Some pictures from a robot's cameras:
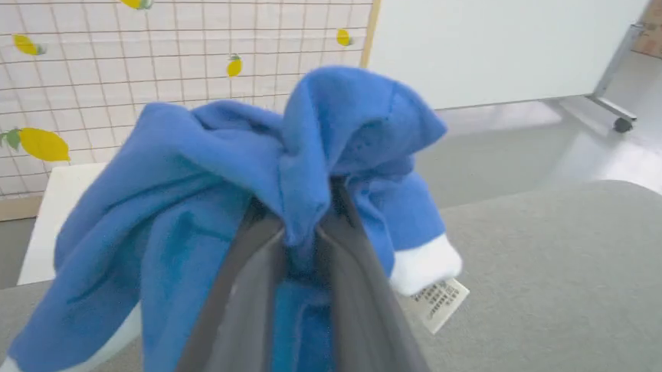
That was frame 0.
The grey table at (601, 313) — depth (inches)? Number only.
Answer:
16.2
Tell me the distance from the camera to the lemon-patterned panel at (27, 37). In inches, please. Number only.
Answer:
20.8
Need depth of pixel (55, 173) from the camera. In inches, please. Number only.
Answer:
27.5
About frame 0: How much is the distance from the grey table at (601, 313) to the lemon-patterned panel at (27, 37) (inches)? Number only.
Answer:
33.7
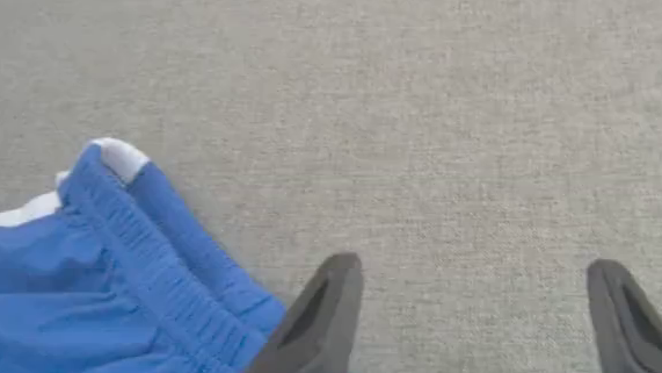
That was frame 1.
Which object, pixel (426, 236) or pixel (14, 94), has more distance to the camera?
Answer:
pixel (14, 94)
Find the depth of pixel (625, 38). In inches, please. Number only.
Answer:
7.9
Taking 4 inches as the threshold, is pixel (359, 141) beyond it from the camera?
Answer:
Yes
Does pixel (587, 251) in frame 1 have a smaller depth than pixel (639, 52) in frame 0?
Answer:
Yes
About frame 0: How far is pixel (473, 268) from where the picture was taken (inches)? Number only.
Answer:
16.9
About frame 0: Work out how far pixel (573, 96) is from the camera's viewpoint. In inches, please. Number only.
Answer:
62.6
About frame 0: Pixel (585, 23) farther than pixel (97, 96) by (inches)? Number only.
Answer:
24.3
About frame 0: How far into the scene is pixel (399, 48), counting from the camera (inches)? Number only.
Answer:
40.9
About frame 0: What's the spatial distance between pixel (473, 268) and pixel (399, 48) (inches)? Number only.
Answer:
30.5
